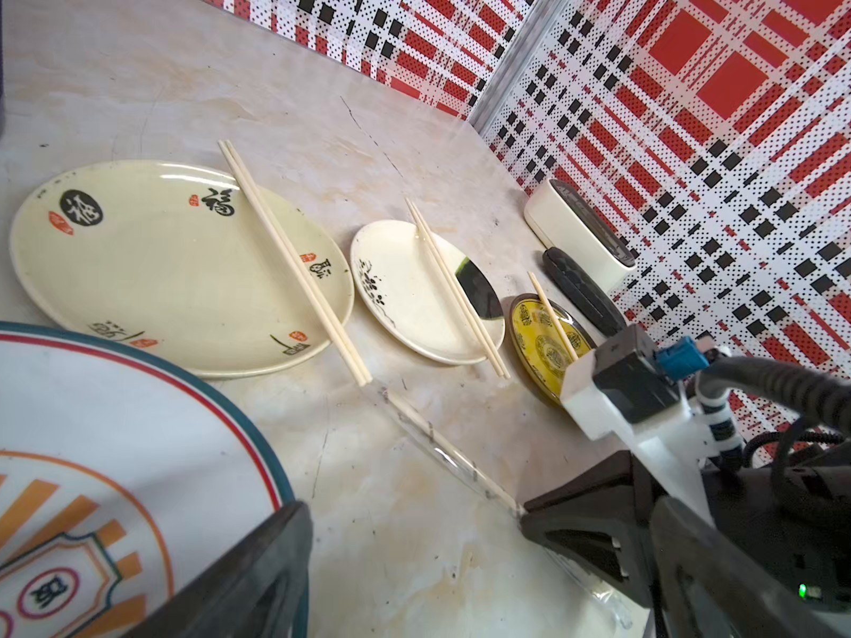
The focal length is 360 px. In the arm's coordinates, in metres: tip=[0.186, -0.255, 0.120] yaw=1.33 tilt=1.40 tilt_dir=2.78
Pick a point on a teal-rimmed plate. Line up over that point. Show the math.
Teal-rimmed plate: pixel (102, 419)
Spot straight below the gripper: (333, 620)
Offset right in the image ≈ -0.110 m
Offset up in the image ≈ 0.042 m
Image right, in the arm's axes = (cos(yaw), sin(yaw)) = (cos(1.33), sin(1.33)) = (0.238, 0.971)
Image up, in the arm's axes = (-sin(yaw), cos(yaw)) = (-0.971, 0.238)
Move = offset right * image right + offset up * image up = -0.110 * (0.238, 0.971) + 0.042 * (-0.971, 0.238) = (-0.067, -0.097) m
Goal = tip + move = (0.186, -0.255) + (-0.067, -0.097) = (0.119, -0.352) m
Length of the move = sqrt((-0.067)^2 + (-0.097)^2) = 0.118 m
Lined up already (within 0.02 m)? 0.118 >= 0.02, so no
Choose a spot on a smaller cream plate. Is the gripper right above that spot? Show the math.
Smaller cream plate: pixel (406, 297)
Spot straight below the gripper: (333, 620)
Offset right in the image ≈ -0.005 m, after correcting for the viewing angle (in raw pixels, the point is right of the landing spot)
Offset up in the image ≈ 0.203 m
Image right, in the arm's axes = (cos(yaw), sin(yaw)) = (cos(1.33), sin(1.33)) = (0.238, 0.971)
Image up, in the arm's axes = (-sin(yaw), cos(yaw)) = (-0.971, 0.238)
Move = offset right * image right + offset up * image up = -0.005 * (0.238, 0.971) + 0.203 * (-0.971, 0.238) = (-0.198, 0.043) m
Goal = tip + move = (0.186, -0.255) + (-0.198, 0.043) = (-0.012, -0.212) m
Length of the move = sqrt((-0.198)^2 + 0.043^2) = 0.203 m
Lined up (within 0.02 m)? 0.203 >= 0.02, so no
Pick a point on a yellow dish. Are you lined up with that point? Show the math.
Yellow dish: pixel (545, 342)
Spot straight below the gripper: (333, 620)
Offset right in the image ≈ 0.157 m
Offset up in the image ≈ 0.247 m
Image right, in the arm's axes = (cos(yaw), sin(yaw)) = (cos(1.33), sin(1.33)) = (0.238, 0.971)
Image up, in the arm's axes = (-sin(yaw), cos(yaw)) = (-0.971, 0.238)
Move = offset right * image right + offset up * image up = 0.157 * (0.238, 0.971) + 0.247 * (-0.971, 0.238) = (-0.202, 0.211) m
Goal = tip + move = (0.186, -0.255) + (-0.202, 0.211) = (-0.016, -0.044) m
Length of the move = sqrt((-0.202)^2 + 0.211^2) = 0.292 m
Lined up (within 0.02 m)? 0.292 >= 0.02, so no
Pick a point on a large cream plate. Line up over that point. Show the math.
Large cream plate: pixel (156, 266)
Spot straight below the gripper: (333, 620)
Offset right in the image ≈ -0.141 m
Offset up in the image ≈ 0.123 m
Image right, in the arm's axes = (cos(yaw), sin(yaw)) = (cos(1.33), sin(1.33)) = (0.238, 0.971)
Image up, in the arm's axes = (-sin(yaw), cos(yaw)) = (-0.971, 0.238)
Move = offset right * image right + offset up * image up = -0.141 * (0.238, 0.971) + 0.123 * (-0.971, 0.238) = (-0.153, -0.108) m
Goal = tip + move = (0.186, -0.255) + (-0.153, -0.108) = (0.033, -0.363) m
Length of the move = sqrt((-0.153)^2 + (-0.108)^2) = 0.187 m
Lined up already (within 0.02 m)? 0.187 >= 0.02, so no
